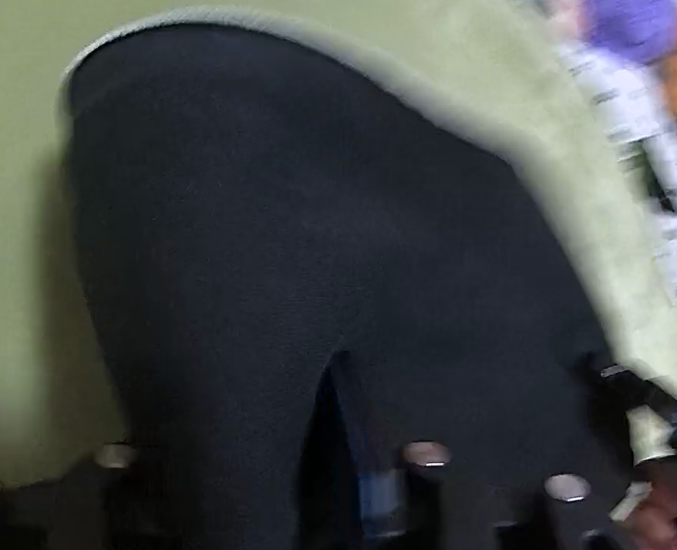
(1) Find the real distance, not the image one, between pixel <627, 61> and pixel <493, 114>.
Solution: 1009 mm.
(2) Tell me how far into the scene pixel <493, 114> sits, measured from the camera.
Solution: 457 mm.
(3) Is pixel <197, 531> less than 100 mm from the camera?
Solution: Yes.
